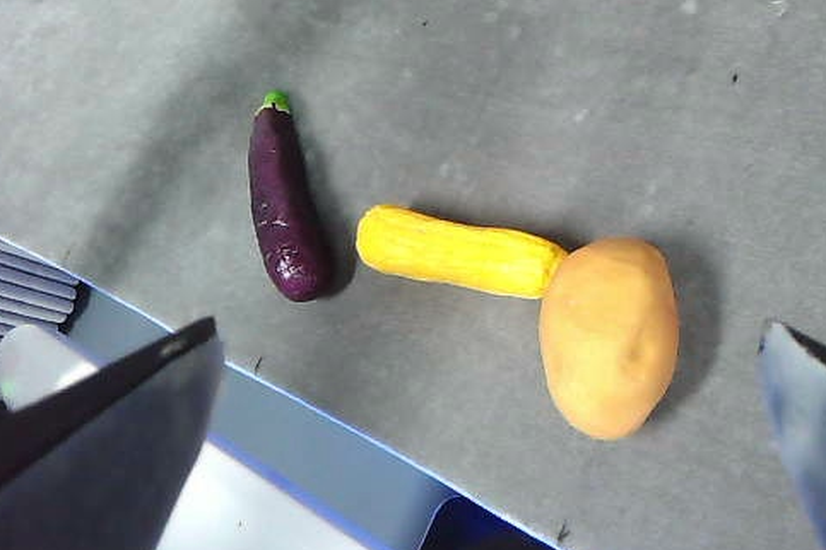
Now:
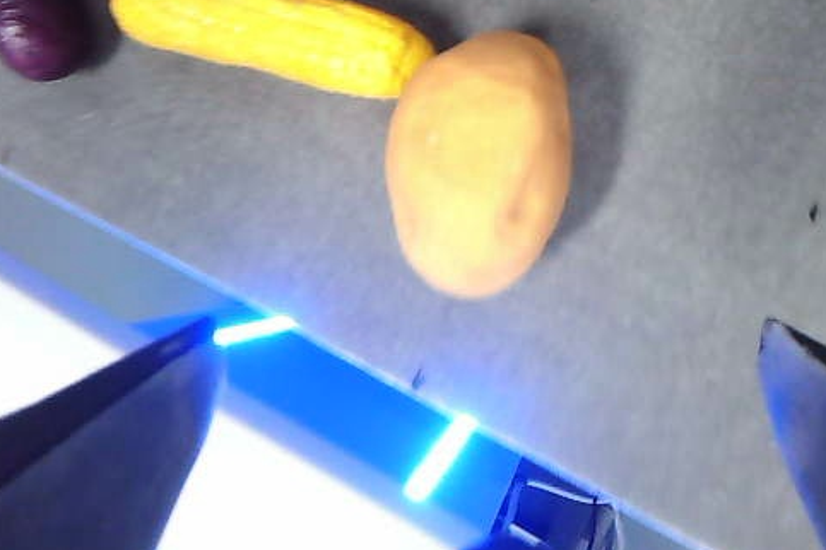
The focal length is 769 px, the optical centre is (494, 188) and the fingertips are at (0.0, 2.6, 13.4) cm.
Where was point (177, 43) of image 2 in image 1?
[395, 264]
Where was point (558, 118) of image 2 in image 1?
[665, 292]
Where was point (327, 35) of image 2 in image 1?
[499, 249]
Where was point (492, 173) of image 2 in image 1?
[616, 322]
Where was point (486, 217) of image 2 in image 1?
[613, 355]
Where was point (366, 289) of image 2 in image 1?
[521, 454]
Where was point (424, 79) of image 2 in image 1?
[567, 264]
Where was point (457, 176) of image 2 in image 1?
[590, 325]
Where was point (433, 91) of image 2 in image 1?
[573, 270]
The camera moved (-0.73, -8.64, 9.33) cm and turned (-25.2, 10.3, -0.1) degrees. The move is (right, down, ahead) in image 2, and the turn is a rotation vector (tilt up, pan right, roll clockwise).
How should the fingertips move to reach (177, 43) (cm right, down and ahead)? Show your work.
Match in image 1: (395, 264)
Lens distortion: small
Corrected for the turn = (395, 264) rotated by (25.2, -10.3, 0.1) degrees = (237, -91)
Parallax in y = -91 - 43 = -134 px
Pixels from centre = -91 - 188 = -279 px
Depth = (focal length * move down - pixels from centre * move ahead) / parallax = (769 * (-8.64) - (-279) * 9.33) / (-134) = (-6644.16 - (-2603.07)) / (-134) = -4041.09 / (-134) = 30.2 cm
Right of the camera = (x - centre x) * depth / focal length = (177 - 494) * 30.2 / 769 = -12.4 cm
Down from the camera = (y - centre y) * depth / focal length = (43 - 188) * 30.2 / 769 = -5.7 cm
From the fingertips = (right, down, depth) - fingertips = (-12.4, -5.7, 30.2) - (0.0, 2.6, 13.4) = (-12.4, -8.3, 16.8) cm
Would closing now pinch that exact spot? no
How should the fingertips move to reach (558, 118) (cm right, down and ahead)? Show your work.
Match in image 1: (665, 292)
Lens distortion: small
Corrected for the turn = (665, 292) rotated by (25.2, -10.3, 0.1) degrees = (526, -54)
Parallax in y = -54 - 118 = -172 px
Pixels from centre = -54 - 188 = -242 px
Depth = (focal length * move down - pixels from centre * move ahead) / parallax = (769 * (-8.64) - (-242) * 9.33) / (-172) = (-6644.16 - (-2257.86)) / (-172) = -4386.3 / (-172) = 25.5 cm
Right of the camera = (x - centre x) * depth / focal length = (558 - 494) * 25.5 / 769 = 2.1 cm
Down from the camera = (y - centre y) * depth / focal length = (118 - 188) * 25.5 / 769 = -2.3 cm
From the fingertips = (right, down, depth) - fingertips = (2.1, -2.3, 25.5) - (0.0, 2.6, 13.4) = (2.1, -4.9, 12.1) cm
Would closing now pinch that exact spot? no
